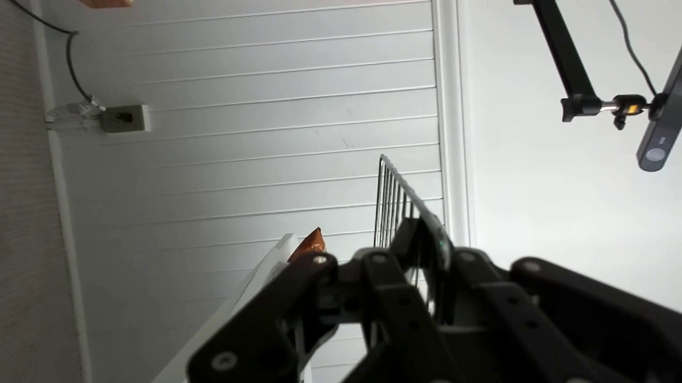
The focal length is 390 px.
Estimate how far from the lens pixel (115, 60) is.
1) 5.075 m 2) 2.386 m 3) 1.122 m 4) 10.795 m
3
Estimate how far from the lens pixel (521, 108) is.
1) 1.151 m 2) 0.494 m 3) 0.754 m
1
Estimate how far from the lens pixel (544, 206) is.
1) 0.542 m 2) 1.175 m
2
